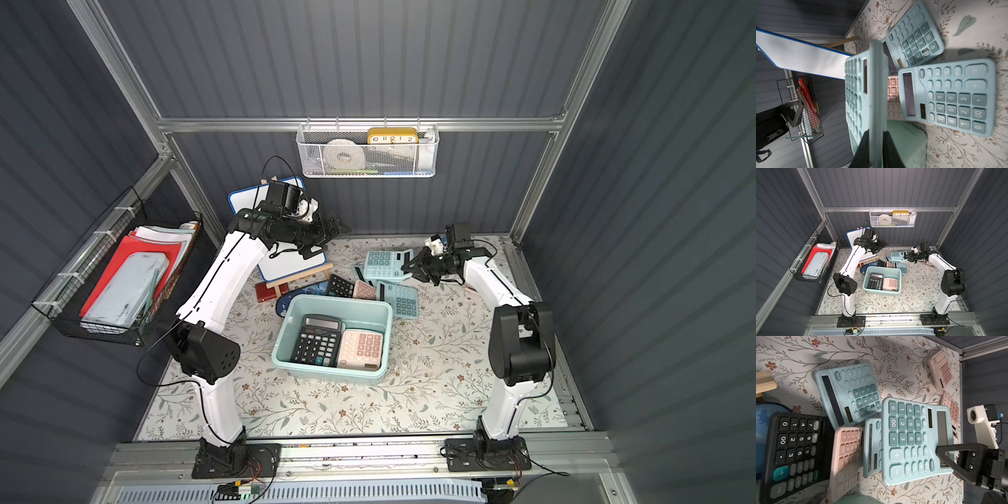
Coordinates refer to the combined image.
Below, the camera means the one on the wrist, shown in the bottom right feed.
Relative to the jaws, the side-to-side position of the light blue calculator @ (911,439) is 11 mm right.
